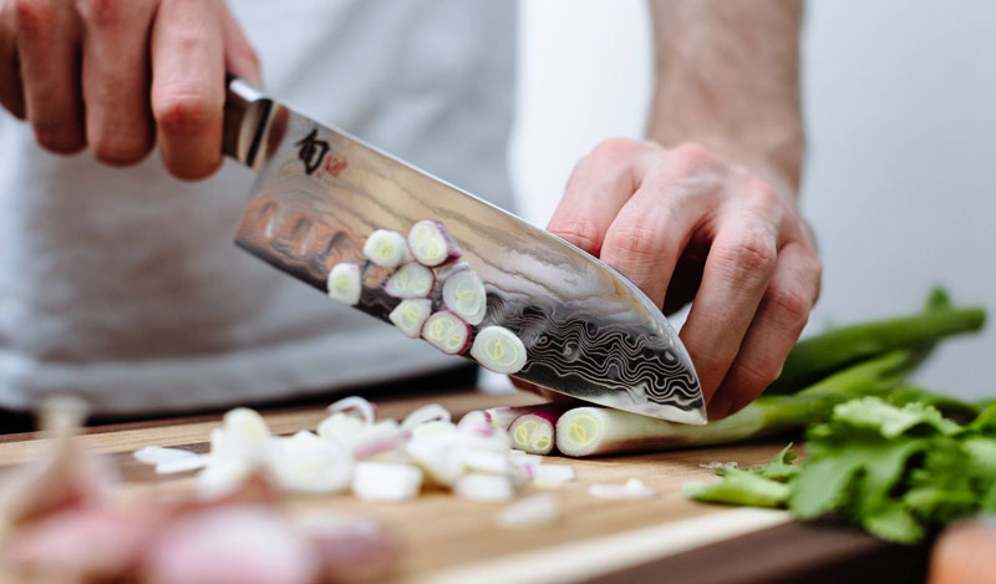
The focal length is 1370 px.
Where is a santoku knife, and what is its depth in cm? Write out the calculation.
Pixel: (493, 240)
Edge pixels: (224, 136), (702, 397)
Size in the image = √((702 - 224)² + (397 - 136)²) = 545 px
Actual size ≈ 18.5 cm
Depth = focal length · actual size / size in the image = 1370 · 18.5 / 545 = 46.5 cm
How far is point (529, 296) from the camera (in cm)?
46.0
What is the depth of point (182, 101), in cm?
48.8
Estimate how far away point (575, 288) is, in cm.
45.5
